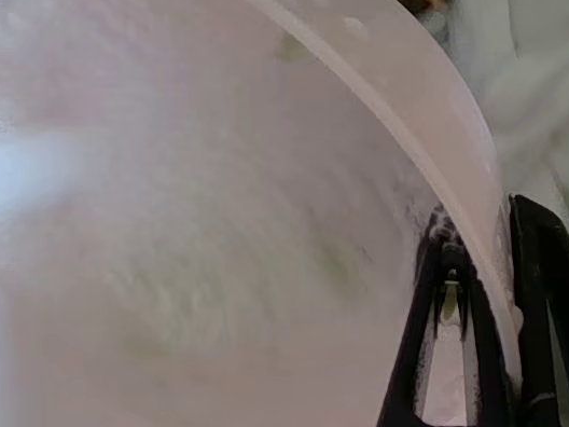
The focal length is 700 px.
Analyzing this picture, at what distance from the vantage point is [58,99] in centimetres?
15.7

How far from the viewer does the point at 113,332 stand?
7.21 inches

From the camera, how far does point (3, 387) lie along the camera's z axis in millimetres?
177

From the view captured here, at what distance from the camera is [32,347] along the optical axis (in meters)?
0.18

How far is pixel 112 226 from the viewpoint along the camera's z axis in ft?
0.57

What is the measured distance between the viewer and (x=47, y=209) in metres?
0.17

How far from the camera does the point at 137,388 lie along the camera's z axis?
0.607 ft

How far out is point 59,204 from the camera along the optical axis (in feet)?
0.56

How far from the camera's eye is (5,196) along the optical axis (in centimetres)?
17.0
